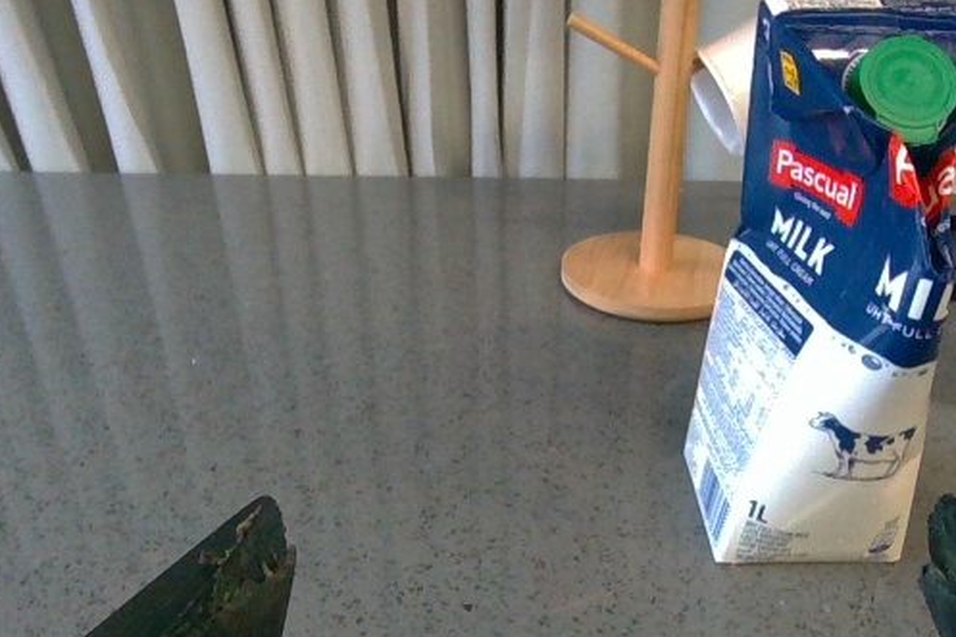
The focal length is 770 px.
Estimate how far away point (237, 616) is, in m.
0.083
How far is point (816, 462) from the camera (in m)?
0.260
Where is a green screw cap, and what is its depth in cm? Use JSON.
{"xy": [906, 83], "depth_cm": 22.3}
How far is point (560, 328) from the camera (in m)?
0.471
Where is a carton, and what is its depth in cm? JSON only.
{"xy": [835, 291], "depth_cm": 24.3}
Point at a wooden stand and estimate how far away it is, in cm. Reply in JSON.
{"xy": [651, 276], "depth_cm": 50.6}
